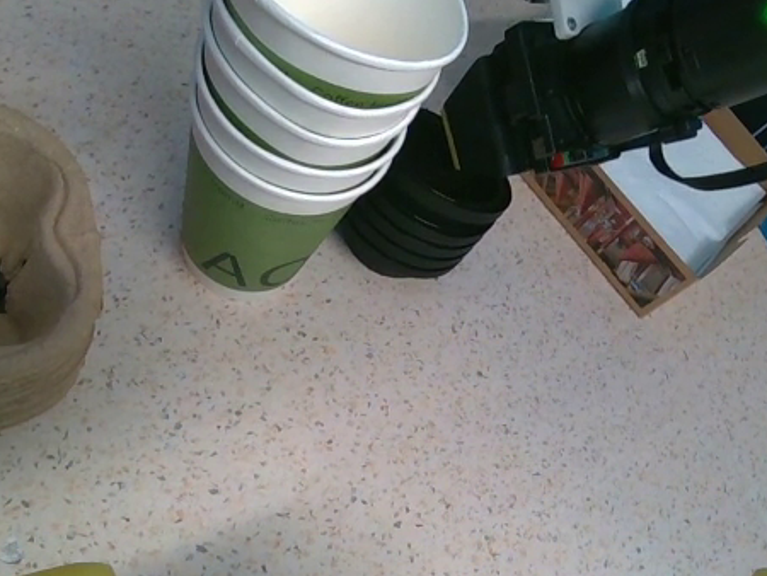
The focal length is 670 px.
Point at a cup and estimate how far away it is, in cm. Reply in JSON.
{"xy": [362, 24], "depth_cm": 26.2}
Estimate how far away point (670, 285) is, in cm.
46.3
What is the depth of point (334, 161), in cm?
24.6
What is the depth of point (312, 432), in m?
0.341
